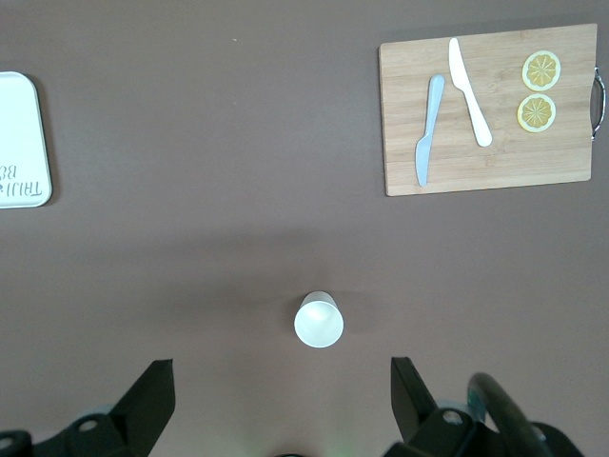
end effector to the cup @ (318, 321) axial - 401 mm.
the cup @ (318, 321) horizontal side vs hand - Right.
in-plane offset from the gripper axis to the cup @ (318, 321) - Right 32 mm, down 131 mm.
